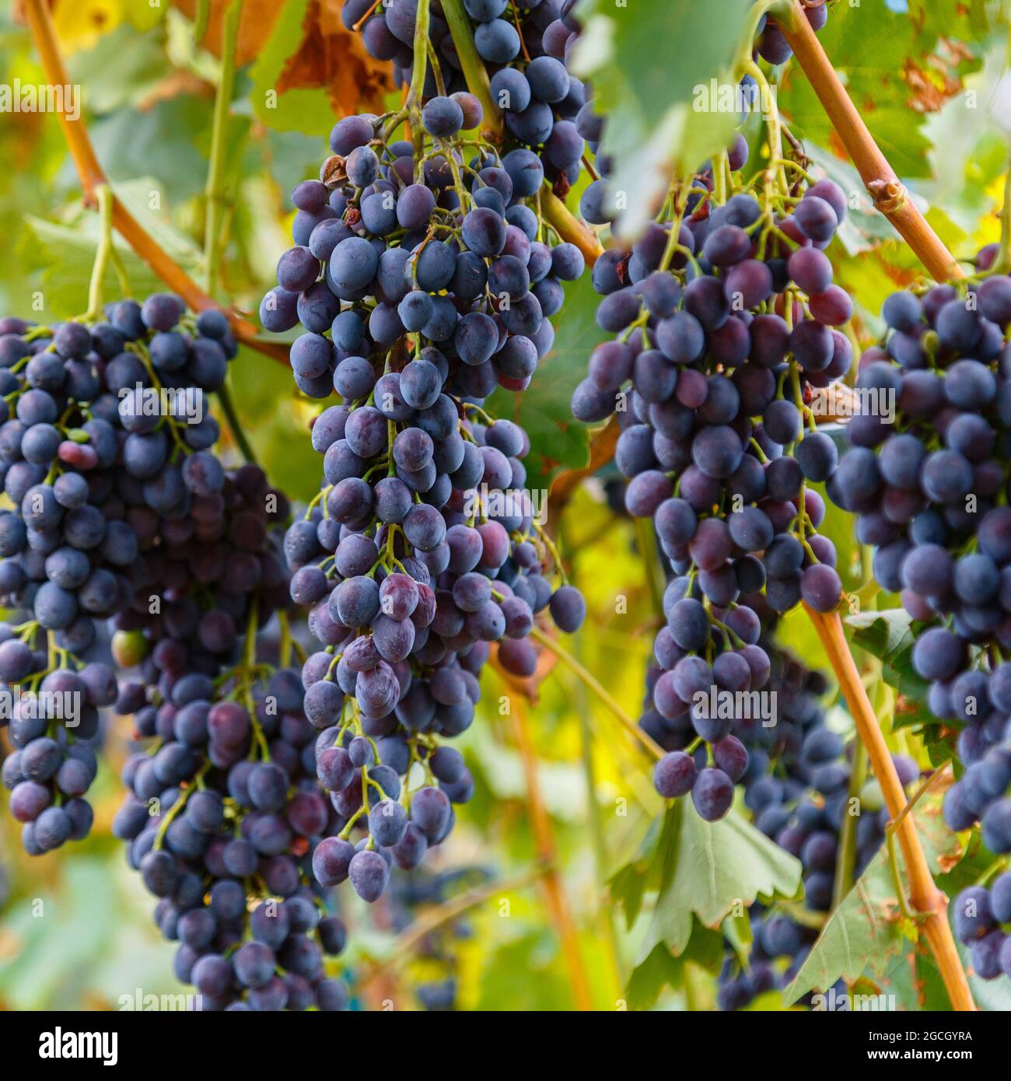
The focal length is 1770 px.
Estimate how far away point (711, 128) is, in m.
0.486
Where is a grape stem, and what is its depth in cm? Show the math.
Pixel: (895, 809)
Edge pixels: (805, 604), (967, 1009)
Size in the image = √((967 − 805)² + (1009 − 604)²) = 436 px
Actual size ≈ 14.9 cm
Distance = focal length × actual size ÷ size in the image = 1770 × 14.9 ÷ 436 = 60.5 cm
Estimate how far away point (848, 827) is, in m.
0.732
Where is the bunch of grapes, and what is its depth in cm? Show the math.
Pixel: (412, 464)
Edge pixels: (374, 897), (428, 102)
Size in the image = √((428 − 374)² + (897 − 102)²) = 797 px
Actual size ≈ 25.6 cm
Distance = focal length × actual size ÷ size in the image = 1770 × 25.6 ÷ 797 = 56.9 cm
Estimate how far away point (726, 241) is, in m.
0.519
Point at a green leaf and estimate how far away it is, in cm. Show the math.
Pixel: (872, 914)
Edge pixels: (787, 1003), (943, 820)
Size in the image = √((943 − 787)² + (1003 − 820)²) = 240 px
Actual size ≈ 9.0 cm
Distance = focal length × actual size ÷ size in the image = 1770 × 9.0 ÷ 240 = 66.4 cm
